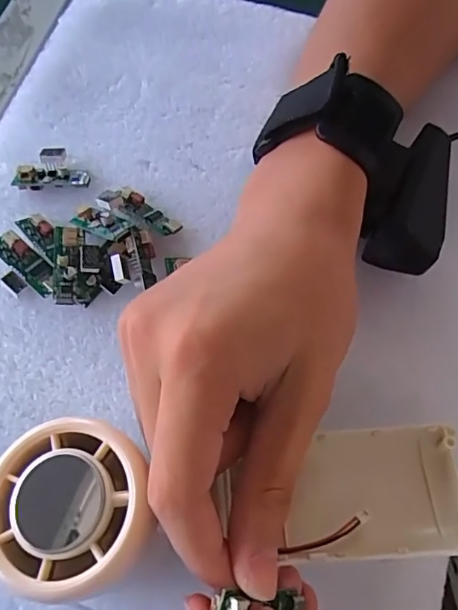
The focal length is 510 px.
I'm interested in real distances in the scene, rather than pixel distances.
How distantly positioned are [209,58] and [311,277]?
19.0cm

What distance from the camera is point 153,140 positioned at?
278 mm

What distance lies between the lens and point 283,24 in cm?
30.3

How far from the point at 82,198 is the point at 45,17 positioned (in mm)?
174

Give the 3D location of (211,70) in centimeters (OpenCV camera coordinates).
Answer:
(-1.0, -13.7, 29.3)

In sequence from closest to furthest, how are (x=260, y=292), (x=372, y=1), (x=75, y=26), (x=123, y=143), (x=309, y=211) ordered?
1. (x=260, y=292)
2. (x=309, y=211)
3. (x=372, y=1)
4. (x=123, y=143)
5. (x=75, y=26)

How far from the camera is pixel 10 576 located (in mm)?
158

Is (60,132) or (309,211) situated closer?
(309,211)

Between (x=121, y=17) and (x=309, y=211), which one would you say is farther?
(x=121, y=17)

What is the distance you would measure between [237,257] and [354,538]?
10.5 cm

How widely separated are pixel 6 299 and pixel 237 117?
6.14 inches

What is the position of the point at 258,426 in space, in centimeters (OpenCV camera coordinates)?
(1.0, 4.0, 17.1)

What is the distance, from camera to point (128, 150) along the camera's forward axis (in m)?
0.275

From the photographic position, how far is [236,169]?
269 mm

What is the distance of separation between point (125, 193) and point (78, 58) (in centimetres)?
10.6

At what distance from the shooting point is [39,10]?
34.5cm

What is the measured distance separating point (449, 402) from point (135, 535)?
0.489 ft

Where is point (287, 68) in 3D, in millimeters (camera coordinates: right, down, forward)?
(33, -136, 291)

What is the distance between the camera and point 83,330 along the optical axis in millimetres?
240

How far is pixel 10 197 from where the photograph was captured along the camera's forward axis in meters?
0.264

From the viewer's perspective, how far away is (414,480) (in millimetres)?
195

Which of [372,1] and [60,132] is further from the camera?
[60,132]

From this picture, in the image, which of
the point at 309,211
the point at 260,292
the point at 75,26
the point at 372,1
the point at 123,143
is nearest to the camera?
the point at 260,292
